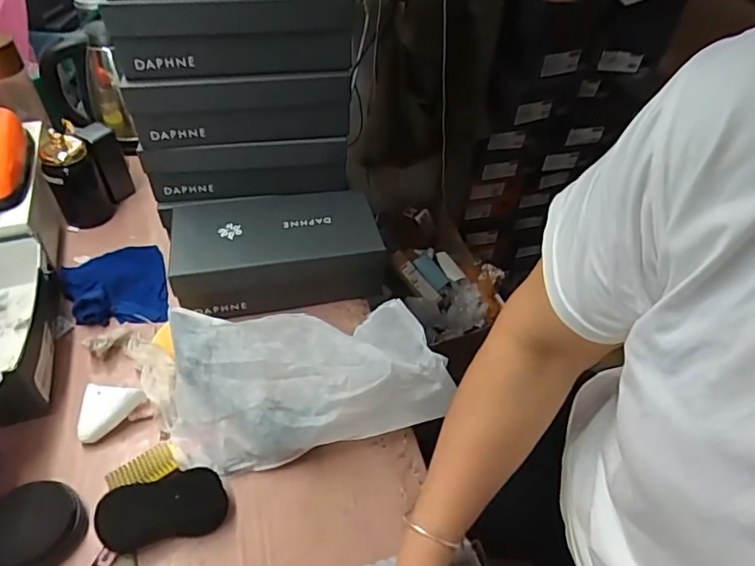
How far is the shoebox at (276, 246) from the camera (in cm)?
82.8
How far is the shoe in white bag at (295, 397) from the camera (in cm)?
66.6
